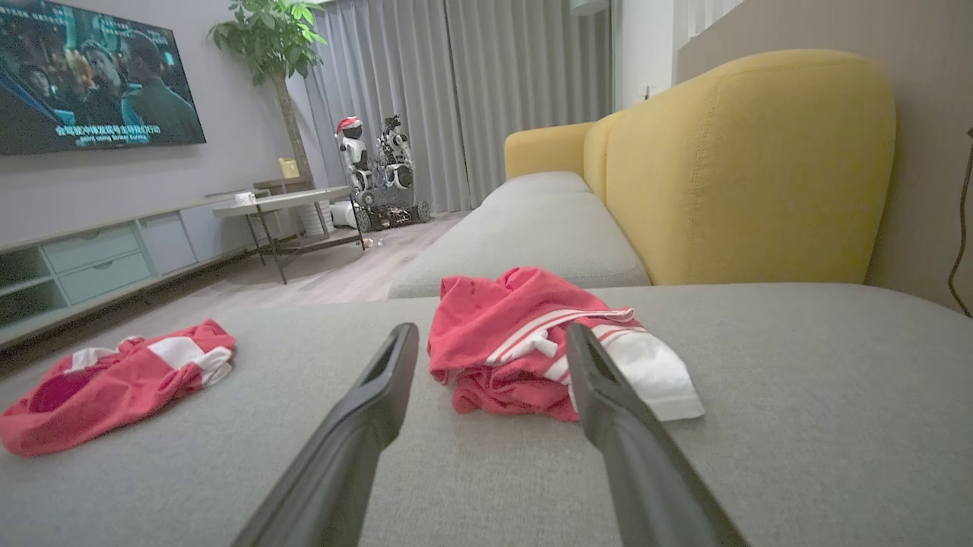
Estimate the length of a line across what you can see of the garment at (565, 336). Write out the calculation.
Real span ≈ 12.5 cm
Endpoints: (565, 281), (565, 420)
Span in pixels = 420 − 281 = 139 px
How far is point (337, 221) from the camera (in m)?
3.728
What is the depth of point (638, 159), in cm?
92.4
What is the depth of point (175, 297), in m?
2.179
